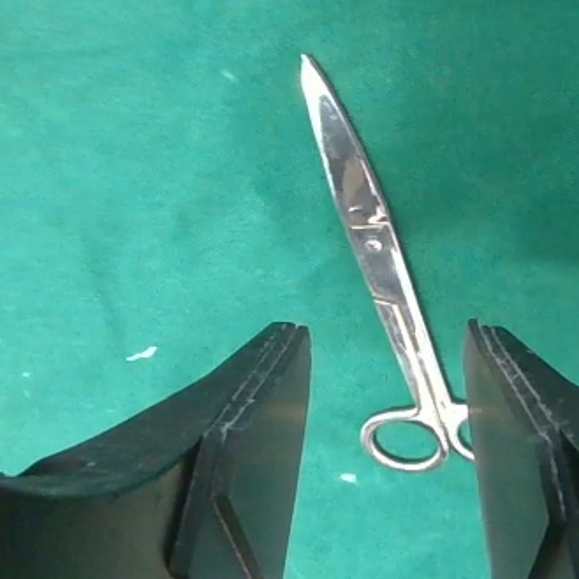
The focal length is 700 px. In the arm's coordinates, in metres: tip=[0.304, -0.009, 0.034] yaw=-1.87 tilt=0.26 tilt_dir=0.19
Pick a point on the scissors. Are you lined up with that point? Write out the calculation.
Scissors: at (361, 205)
Going straight down, the gripper lands at: (388, 257)
Offset right in the picture ≈ -0.007 m
Offset up in the picture ≈ 0.015 m
Picture right, in the arm's axes = (cos(yaw), sin(yaw)) = (cos(-1.87), sin(-1.87)) = (-0.295, -0.956)
Picture up, in the arm's axes = (-sin(yaw), cos(yaw)) = (0.956, -0.295)
Move = offset right × picture right + offset up × picture up = -0.007 × (-0.295, -0.956) + 0.015 × (0.956, -0.295) = (0.016, 0.002) m
Target = tip + move = (0.304, -0.009) + (0.016, 0.002) = (0.320, -0.007) m
Length of the move = √(0.016² + 0.002²) = 0.016 m
Lined up (within 0.02 m)? 0.016 < 0.02, so yes
